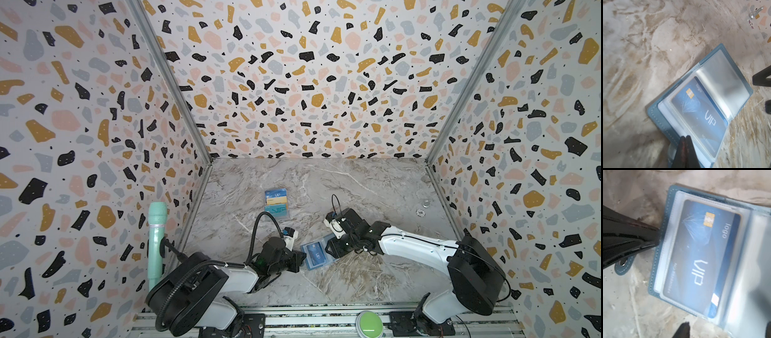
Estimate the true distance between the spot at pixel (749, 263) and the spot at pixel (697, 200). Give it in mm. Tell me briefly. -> Somewhere around 67mm.
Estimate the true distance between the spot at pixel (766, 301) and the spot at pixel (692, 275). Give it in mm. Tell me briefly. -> Somewhere around 66mm.
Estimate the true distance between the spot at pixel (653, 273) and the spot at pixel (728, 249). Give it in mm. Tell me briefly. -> Somewhere around 81mm.
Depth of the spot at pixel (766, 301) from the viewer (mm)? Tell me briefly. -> Roughly 125mm.
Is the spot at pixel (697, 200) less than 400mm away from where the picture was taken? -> Yes.
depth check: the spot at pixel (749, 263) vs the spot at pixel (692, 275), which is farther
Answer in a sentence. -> The spot at pixel (692, 275) is the farther one.
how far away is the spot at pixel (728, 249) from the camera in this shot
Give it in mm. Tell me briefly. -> About 142mm from the camera.
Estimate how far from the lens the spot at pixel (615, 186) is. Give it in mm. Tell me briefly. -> Roughly 212mm from the viewpoint.
